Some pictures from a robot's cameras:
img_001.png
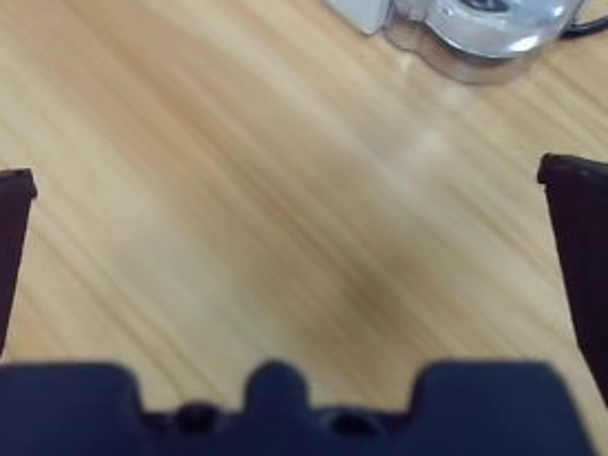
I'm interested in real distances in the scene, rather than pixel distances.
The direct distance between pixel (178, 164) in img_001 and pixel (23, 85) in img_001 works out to 8.9 centimetres.
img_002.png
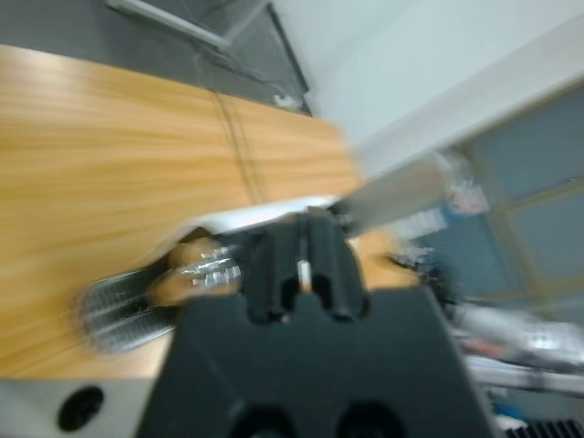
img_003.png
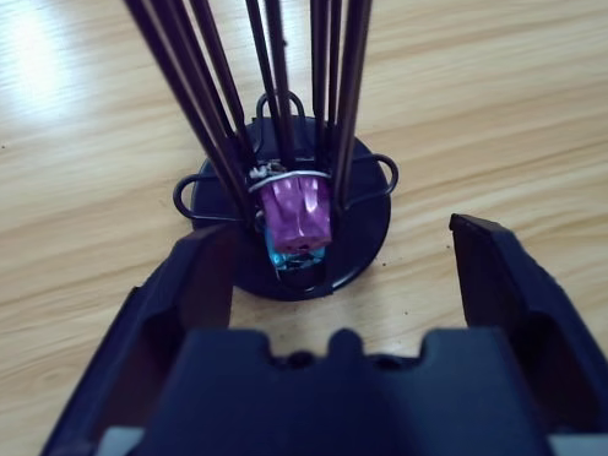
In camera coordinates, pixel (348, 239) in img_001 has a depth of 29.5 centimetres.
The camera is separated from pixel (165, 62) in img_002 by 150.3 centimetres.
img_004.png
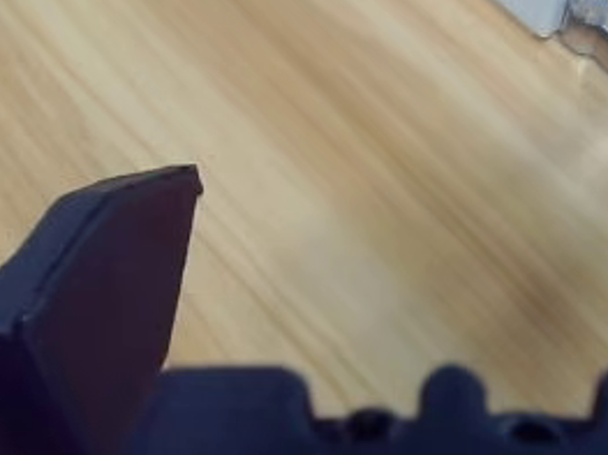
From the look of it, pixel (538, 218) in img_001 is 30.1 centimetres from the camera.
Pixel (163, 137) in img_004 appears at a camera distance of 33.7 centimetres.
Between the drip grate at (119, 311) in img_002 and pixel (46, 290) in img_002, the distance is 7.4 centimetres.
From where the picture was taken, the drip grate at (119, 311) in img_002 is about 30.4 centimetres away.
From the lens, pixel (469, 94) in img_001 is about 31.9 centimetres away.
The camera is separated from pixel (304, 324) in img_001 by 28.3 centimetres.
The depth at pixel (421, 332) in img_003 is 18.8 centimetres.
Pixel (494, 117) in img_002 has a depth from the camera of 187.0 centimetres.
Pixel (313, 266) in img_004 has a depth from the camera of 30.2 centimetres.
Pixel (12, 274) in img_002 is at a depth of 26.5 centimetres.
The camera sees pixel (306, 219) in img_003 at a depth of 14.0 centimetres.
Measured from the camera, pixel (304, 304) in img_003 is 19.5 centimetres away.
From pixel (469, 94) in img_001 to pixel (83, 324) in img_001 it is 20.9 centimetres.
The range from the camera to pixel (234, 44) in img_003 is 25.3 centimetres.
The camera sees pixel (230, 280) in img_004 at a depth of 30.8 centimetres.
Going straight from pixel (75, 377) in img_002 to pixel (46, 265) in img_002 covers 12.2 centimetres.
